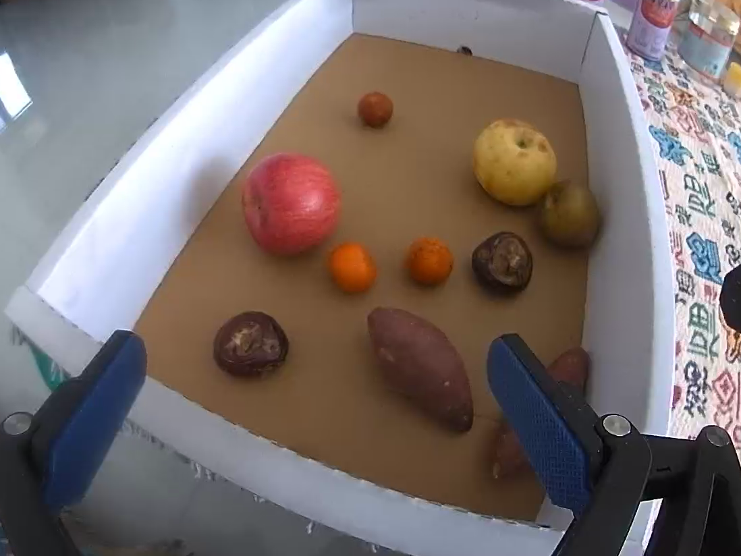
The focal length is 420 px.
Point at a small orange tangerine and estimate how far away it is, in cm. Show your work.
Pixel: (351, 264)
Edges: (337, 246), (366, 289)
Apparent size = √((366 − 337)² + (289 − 246)²) = 52 px
True size ≈ 3.3 cm
Distance = focal length × true size / apparent size = 420 × 3.3 / 52 = 26.7 cm
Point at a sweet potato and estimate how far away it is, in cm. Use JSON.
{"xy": [422, 365], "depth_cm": 20.6}
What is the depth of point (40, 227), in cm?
112.9
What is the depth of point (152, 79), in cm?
158.2
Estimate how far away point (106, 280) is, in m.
0.232
